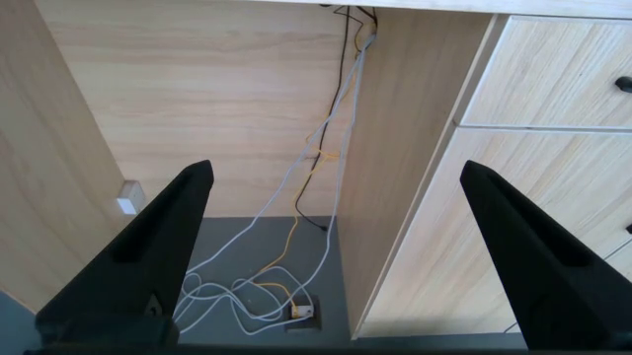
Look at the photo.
1. Which one is farther, camera-wise: pixel column 411, row 251 or pixel column 201, row 305?
A: pixel column 411, row 251
B: pixel column 201, row 305
B
2. What's the distance to pixel column 548, row 17 from the camera position?
A: 184 mm
B: 534 mm
C: 313 mm
D: 108 mm
C
3. Pixel column 406, row 48 or pixel column 194, row 117, which one's closer?
A: pixel column 194, row 117
B: pixel column 406, row 48
B
